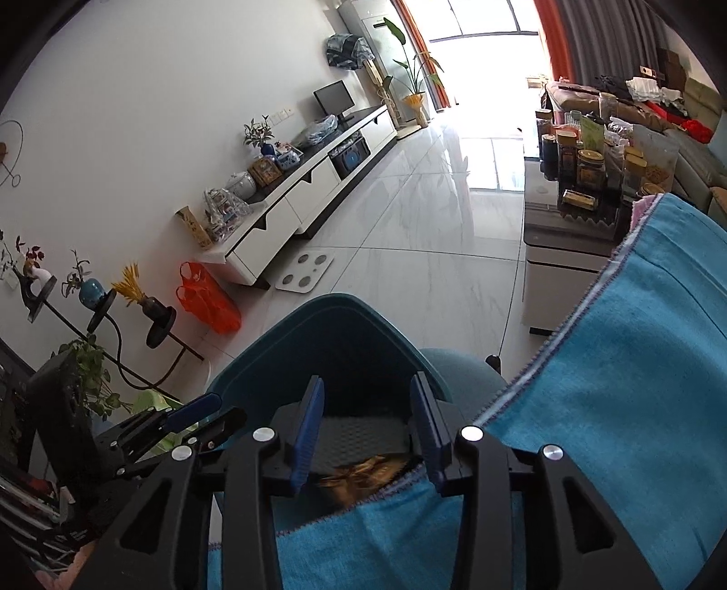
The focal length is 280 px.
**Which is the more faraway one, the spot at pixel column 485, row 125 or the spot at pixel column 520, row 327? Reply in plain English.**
It's the spot at pixel column 485, row 125.

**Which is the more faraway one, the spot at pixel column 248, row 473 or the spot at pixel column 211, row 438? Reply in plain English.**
It's the spot at pixel column 211, row 438.

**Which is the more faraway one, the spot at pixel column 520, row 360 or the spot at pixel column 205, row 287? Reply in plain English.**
It's the spot at pixel column 205, row 287.

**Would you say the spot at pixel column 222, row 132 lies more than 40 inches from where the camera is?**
Yes.

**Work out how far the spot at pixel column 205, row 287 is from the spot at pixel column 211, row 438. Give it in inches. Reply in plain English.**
That's roughly 56.4 inches.

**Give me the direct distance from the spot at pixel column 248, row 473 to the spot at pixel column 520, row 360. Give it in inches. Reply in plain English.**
Approximately 36.8 inches.

